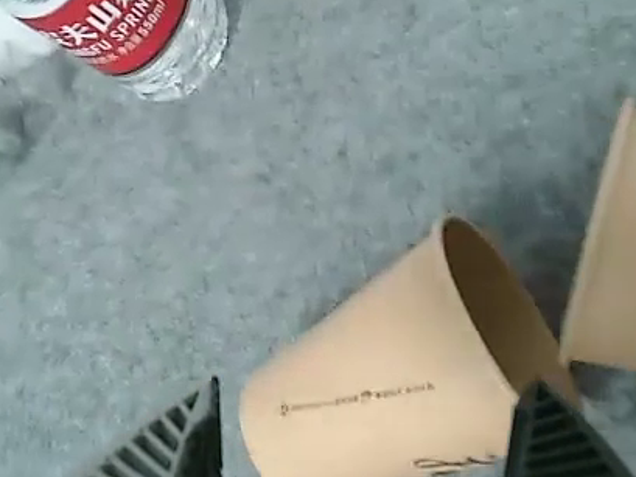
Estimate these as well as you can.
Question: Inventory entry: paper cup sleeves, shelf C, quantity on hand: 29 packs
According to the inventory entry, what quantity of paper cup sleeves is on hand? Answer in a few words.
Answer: 29 packs

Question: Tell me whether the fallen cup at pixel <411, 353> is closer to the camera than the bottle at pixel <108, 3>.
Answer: Yes.

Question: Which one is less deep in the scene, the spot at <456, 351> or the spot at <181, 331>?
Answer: The spot at <456, 351>.

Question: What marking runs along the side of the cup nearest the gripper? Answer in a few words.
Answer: A line of small dark print

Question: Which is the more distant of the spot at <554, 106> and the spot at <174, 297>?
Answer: The spot at <174, 297>.

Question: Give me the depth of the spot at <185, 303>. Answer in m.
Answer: 0.278 m.

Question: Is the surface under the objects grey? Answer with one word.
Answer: Yes

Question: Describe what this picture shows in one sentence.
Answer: A gripper reaches toward a tan paper cup lying on its side on a grey surface, with part of another tan cup at the right and a clear bottle with a red label at the top left.

